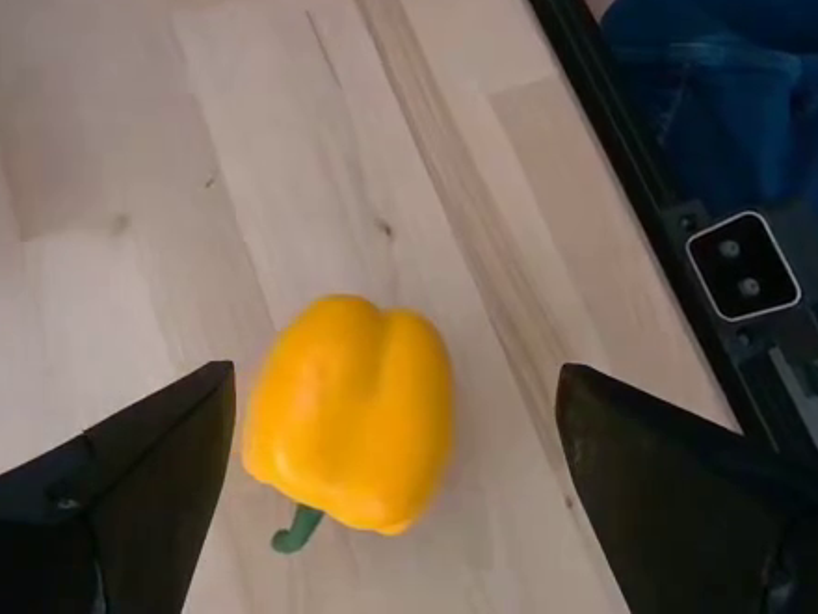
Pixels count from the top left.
The remaining forward travel before the fingers are even with the yellow pepper is 64 mm.
From the hand's current position, the yellow pepper is to the left.
Aligning the fingers with the yellow pepper, as seen in the wrist camera, takes a vertical move of 56 mm down.
